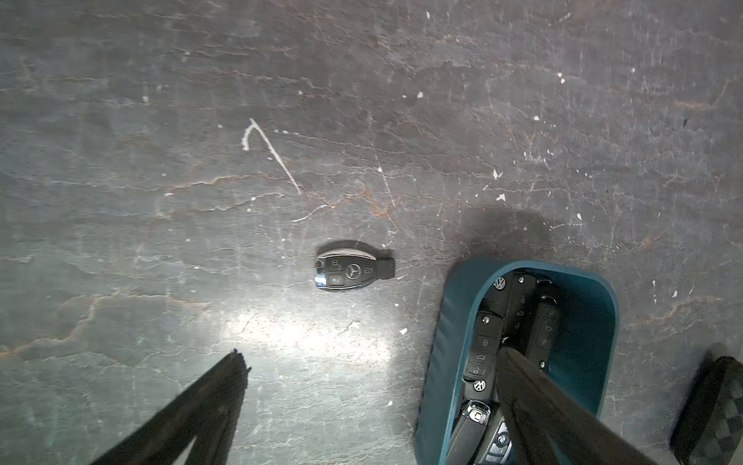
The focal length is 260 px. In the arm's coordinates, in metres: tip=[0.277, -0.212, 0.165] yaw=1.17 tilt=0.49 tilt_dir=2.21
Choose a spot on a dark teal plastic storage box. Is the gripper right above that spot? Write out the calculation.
Dark teal plastic storage box: pixel (440, 345)
Spot straight below the gripper: (329, 276)
Offset right in the image ≈ 0.104 m
Offset up in the image ≈ -0.068 m
Image right, in the arm's axes = (cos(yaw), sin(yaw)) = (cos(1.17), sin(1.17)) = (0.390, 0.921)
Image up, in the arm's axes = (-sin(yaw), cos(yaw)) = (-0.921, 0.390)
Move = offset right × image right + offset up × image up = 0.104 × (0.390, 0.921) + (-0.068) × (-0.921, 0.390) = (0.103, 0.069) m
New position = tip + move = (0.277, -0.212) + (0.103, 0.069) = (0.380, -0.143) m
Distance to move = √(0.103² + 0.069²) = 0.124 m
Lined up (within 0.02 m)? 0.124 ≥ 0.02, so no
